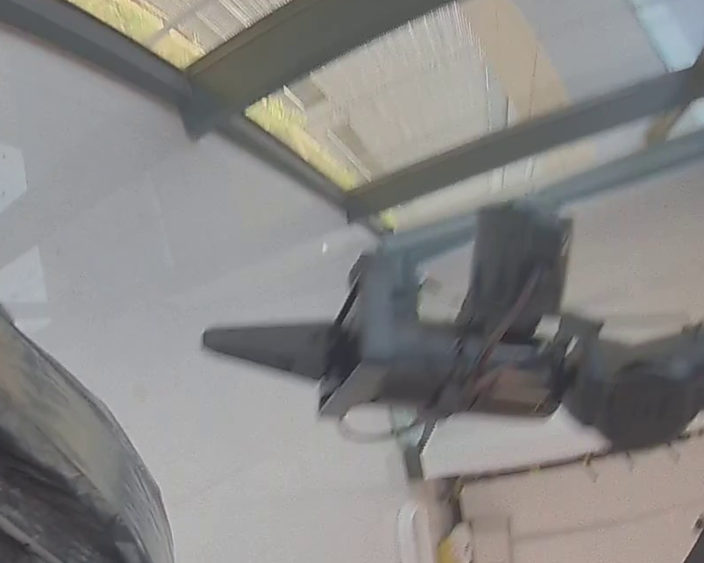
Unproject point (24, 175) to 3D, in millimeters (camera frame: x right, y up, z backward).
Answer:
(-467, 180, -556)

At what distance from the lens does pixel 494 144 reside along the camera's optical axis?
229.8 centimetres

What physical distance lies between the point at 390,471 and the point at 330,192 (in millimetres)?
1301

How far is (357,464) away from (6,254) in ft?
4.547

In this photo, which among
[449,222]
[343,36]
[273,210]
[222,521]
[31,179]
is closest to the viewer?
[31,179]

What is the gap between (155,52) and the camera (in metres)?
0.977

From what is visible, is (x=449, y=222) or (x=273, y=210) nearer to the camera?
(x=273, y=210)

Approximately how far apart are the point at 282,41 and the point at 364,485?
1.423m

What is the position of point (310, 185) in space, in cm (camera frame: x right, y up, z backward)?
(-16.6, 41.9, -203.5)

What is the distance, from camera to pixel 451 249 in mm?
3242

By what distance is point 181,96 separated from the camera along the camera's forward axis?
106.1 cm

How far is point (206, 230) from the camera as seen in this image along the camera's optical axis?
105.3 centimetres

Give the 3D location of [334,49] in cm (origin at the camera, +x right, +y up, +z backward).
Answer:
(-1.0, 53.7, -105.5)

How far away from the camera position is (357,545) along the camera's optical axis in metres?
1.420

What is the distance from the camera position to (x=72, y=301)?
23.03 inches

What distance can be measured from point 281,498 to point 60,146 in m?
0.915

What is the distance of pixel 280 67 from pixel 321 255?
0.912 meters

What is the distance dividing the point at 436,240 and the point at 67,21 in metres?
2.746

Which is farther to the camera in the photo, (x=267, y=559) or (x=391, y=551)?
(x=391, y=551)

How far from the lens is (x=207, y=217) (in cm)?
107.2

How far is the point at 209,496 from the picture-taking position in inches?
30.25

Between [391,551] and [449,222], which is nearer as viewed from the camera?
[391,551]

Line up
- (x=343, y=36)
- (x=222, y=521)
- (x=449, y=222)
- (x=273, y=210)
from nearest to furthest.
1. (x=222, y=521)
2. (x=343, y=36)
3. (x=273, y=210)
4. (x=449, y=222)
